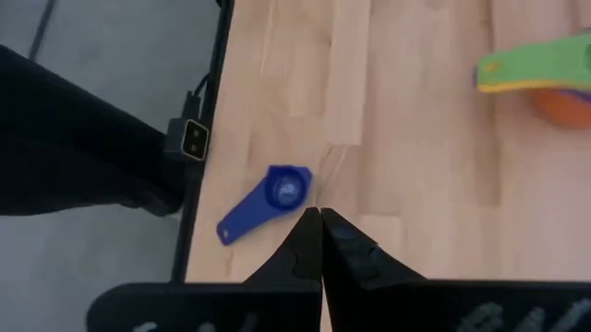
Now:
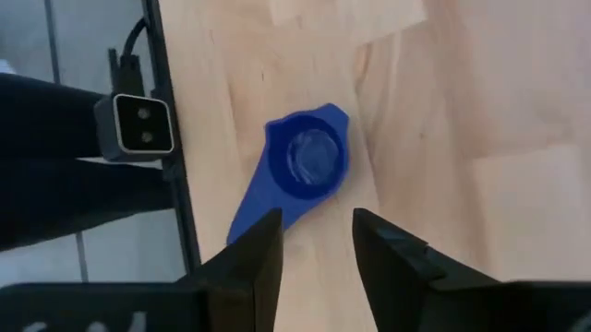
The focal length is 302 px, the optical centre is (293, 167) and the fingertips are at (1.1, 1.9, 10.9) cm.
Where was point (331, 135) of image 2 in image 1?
[302, 182]
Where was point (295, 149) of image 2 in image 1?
[280, 184]
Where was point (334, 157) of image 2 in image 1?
[298, 194]
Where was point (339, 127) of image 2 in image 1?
[306, 180]
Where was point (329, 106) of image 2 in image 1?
[305, 168]
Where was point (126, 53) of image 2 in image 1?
[195, 95]
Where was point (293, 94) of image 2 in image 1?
[287, 155]
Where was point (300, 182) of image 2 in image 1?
[277, 201]
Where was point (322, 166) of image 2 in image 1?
[292, 196]
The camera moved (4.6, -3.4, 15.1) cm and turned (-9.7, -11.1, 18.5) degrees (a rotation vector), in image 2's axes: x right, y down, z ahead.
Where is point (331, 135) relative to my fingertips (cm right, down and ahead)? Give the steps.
In image 1: (302, 182)
Lens distortion: small
Corrected for the turn = (302, 182) rotated by (9.7, 11.1, -18.5) degrees = (357, 118)
Shift in x = 357 - 331 = 26 px
Pixels from centre = 357 - 293 = 64 px
Depth = (focal length * move right - pixels from centre * move ahead) / shift = (302 * 4.6 - 64 * 15.1) / 26 = (1389.2 - 966.4) / 26 = 422.8 / 26 = 16.3 cm
Right of the camera = (x - centre x) * depth / focal length = (331 - 293) * 16.3 / 302 = 2.1 cm
Down from the camera = (y - centre y) * depth / focal length = (135 - 167) * 16.3 / 302 = -1.7 cm
Offset = (right, down, depth) - fingertips = (2.1, -1.7, 16.3) - (1.1, 1.9, 10.9) = (1.0, -3.6, 5.4) cm
If I closed now, would that point be between the fingertips? no
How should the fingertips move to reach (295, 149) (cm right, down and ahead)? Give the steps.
In image 1: (280, 184)
Lens distortion: small
Corrected for the turn = (280, 184) rotated by (9.7, 11.1, -18.5) degrees = (336, 127)
Shift in x = 336 - 295 = 41 px
Pixels from centre = 336 - 293 = 43 px
Depth = (focal length * move right - pixels from centre * move ahead) / shift = (302 * 4.6 - 43 * 15.1) / 41 = (1389.2 - 649.3) / 41 = 739.9 / 41 = 18.0 cm
Right of the camera = (x - centre x) * depth / focal length = (295 - 293) * 18.0 / 302 = 0.1 cm
Down from the camera = (y - centre y) * depth / focal length = (149 - 167) * 18.0 / 302 = -1.1 cm
Offset = (right, down, depth) - fingertips = (0.1, -1.1, 18.0) - (1.1, 1.9, 10.9) = (-1.0, -3.0, 7.1) cm
If I closed now, would that point be between the fingertips? no
